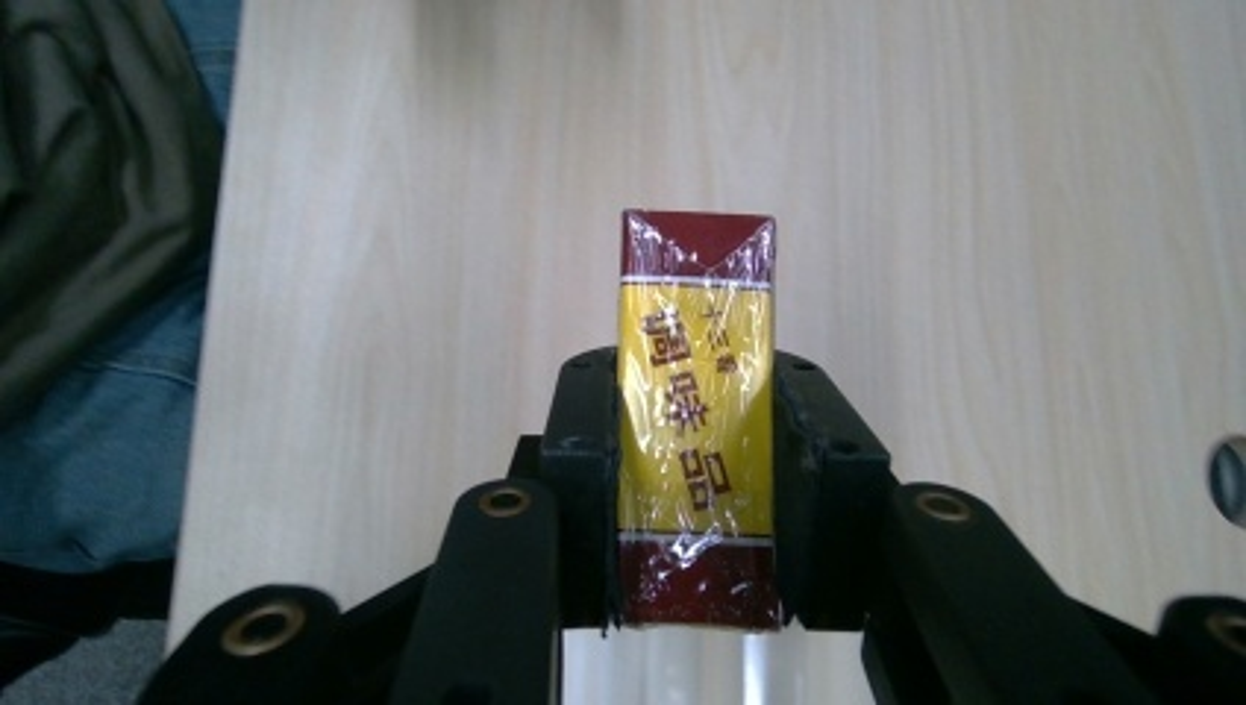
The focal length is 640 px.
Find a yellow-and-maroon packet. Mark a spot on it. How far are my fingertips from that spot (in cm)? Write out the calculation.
Where the fingertips would meet: at (672, 389), depth: about 11.2 cm
Yellow-and-maroon packet: at (697, 442), depth: about 8.8 cm
Forward = object depth - fingertip depth = 8.8 - 11.2 = -2.4 cm
Right of the fingertips: about 0.2 cm
Down from the fingertips: about 0.6 cm
Straight-line distance = sqrt(forward^2 + right^2 + down^2) = sqrt((-2.4)^2 + 0.2^2 + 0.6^2) = 2.5 cm
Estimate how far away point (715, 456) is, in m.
0.087
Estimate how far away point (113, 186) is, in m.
0.338
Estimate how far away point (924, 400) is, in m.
0.313
